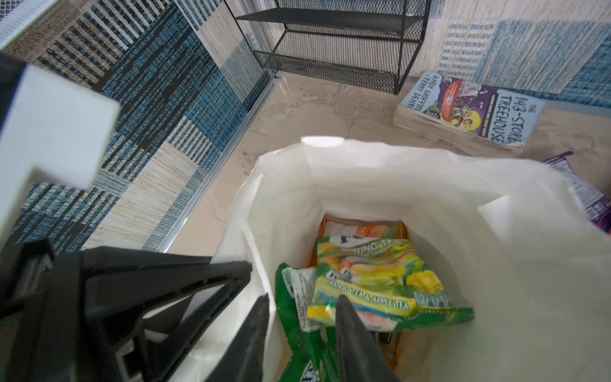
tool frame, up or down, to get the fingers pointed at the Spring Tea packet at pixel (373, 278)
down
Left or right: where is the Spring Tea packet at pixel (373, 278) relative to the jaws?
right
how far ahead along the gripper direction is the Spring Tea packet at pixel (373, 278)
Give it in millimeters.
80 mm
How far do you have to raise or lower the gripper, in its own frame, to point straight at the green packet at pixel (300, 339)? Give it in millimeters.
down: 126 mm
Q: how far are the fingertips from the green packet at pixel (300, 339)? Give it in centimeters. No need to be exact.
14 cm
